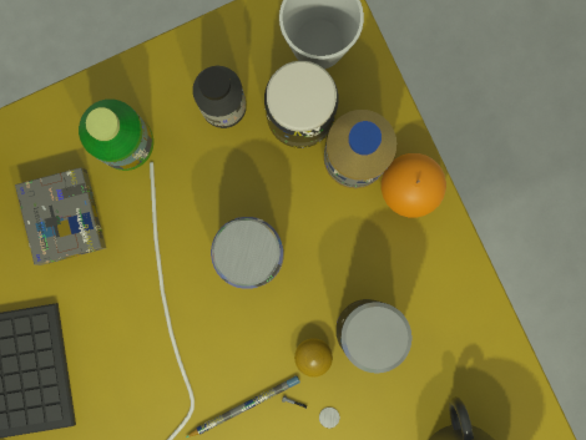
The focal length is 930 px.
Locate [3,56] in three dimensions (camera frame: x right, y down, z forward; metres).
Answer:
(-0.616, -0.347, 1.968)

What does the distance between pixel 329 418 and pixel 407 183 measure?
261mm

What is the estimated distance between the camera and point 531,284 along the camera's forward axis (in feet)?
6.358

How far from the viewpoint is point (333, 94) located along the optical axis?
2.923 feet

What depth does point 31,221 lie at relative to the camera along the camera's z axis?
0.969m

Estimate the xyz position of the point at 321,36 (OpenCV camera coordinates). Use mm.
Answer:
(30, -198, 1005)

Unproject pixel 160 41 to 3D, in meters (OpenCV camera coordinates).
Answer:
(-0.144, -0.194, 1.009)

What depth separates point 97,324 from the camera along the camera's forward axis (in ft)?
3.250

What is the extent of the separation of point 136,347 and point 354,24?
16.01 inches

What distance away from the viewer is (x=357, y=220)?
99.7cm

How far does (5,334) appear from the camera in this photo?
0.973m

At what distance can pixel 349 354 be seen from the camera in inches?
34.18

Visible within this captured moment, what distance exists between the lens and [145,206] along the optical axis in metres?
0.998

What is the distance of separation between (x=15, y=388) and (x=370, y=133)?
457 mm

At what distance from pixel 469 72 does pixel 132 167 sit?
114.6cm

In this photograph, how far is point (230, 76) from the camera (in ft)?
2.969
